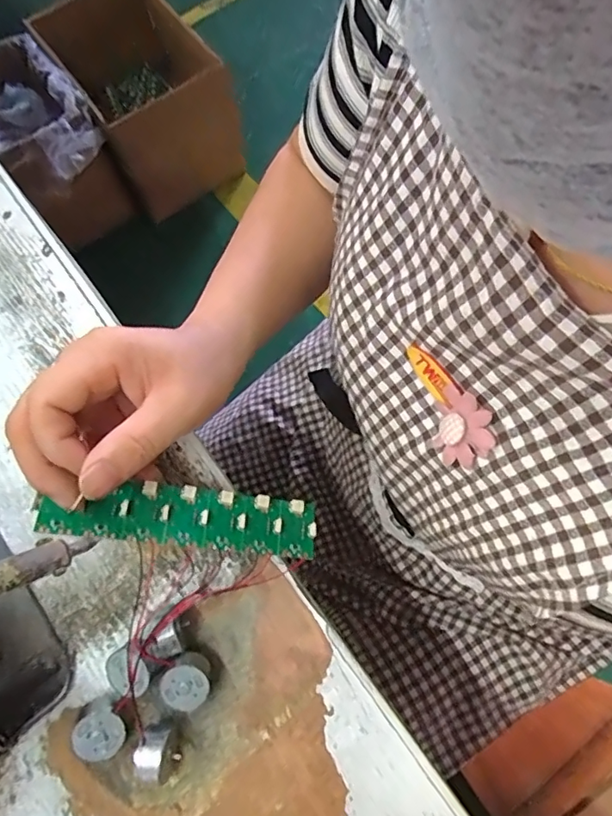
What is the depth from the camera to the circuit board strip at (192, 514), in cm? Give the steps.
Opposite edges: (35, 501), (317, 530)
True size across the view ≈ 14.4 cm
Apparent size = √((317 − 35)² + (530 − 501)²) = 283 px
Focal length ≈ 510 px
Distance from the camera = focal length × true size ÷ apparent size = 510 × 14.4 ÷ 283 = 26.0 cm
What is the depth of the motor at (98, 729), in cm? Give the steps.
Opposite edges: (98, 697), (98, 762)
True size across the view ≈ 3.1 cm
Apparent size = 762 − 697 = 65 px
Distance from the camera = focal length × true size ÷ apparent size = 510 × 3.1 ÷ 65 = 24.3 cm
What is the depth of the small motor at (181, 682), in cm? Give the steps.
Opposite edges: (187, 651), (187, 714)
True size across the view ≈ 3.1 cm
Apparent size = 714 − 651 = 63 px
Distance from the camera = focal length × true size ÷ apparent size = 510 × 3.1 ÷ 63 = 25.1 cm
